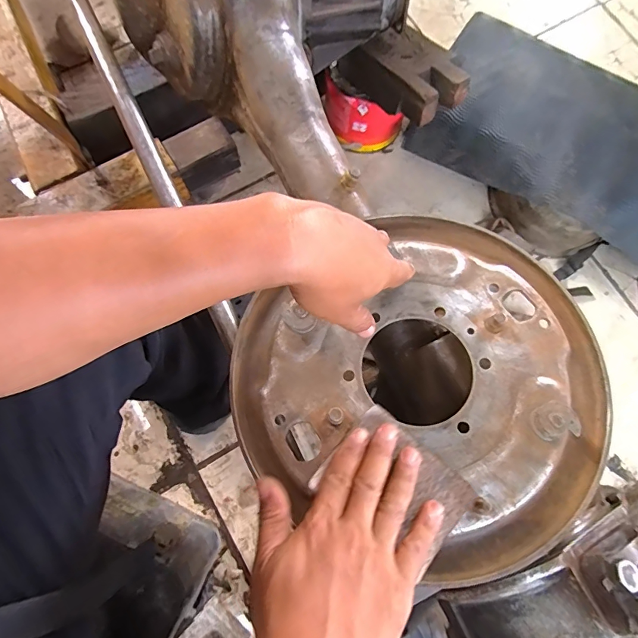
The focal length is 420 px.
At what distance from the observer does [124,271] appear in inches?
8.28

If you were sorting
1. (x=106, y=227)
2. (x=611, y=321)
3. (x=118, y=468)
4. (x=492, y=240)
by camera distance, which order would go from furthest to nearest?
(x=611, y=321), (x=118, y=468), (x=492, y=240), (x=106, y=227)

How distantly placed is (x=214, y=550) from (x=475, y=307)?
51.7 cm

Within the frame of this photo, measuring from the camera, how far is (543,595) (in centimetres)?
31.0

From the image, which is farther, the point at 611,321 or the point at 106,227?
the point at 611,321

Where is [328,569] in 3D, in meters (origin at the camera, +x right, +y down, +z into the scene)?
(0.006, 0.150, 0.249)

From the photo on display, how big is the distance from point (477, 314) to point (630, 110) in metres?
0.593

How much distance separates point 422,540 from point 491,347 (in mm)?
164

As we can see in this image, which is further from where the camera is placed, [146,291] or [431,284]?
[431,284]

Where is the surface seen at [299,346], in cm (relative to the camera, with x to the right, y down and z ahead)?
(-1.7, 2.4, 35.6)

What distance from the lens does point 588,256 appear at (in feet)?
2.400

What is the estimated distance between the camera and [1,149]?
76.0 cm

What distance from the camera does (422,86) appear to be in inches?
22.61

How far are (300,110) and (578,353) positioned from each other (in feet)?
1.158

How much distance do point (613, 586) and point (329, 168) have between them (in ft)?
1.335

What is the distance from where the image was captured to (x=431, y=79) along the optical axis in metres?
0.589

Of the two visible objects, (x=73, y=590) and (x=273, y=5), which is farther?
(x=273, y=5)

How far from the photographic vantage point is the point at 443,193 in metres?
0.796

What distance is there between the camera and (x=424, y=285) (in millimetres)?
374

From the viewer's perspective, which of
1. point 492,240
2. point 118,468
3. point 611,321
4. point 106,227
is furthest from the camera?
point 611,321

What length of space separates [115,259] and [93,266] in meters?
0.011

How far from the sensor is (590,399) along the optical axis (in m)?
0.345

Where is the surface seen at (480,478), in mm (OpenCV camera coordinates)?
(122, 121, 315)
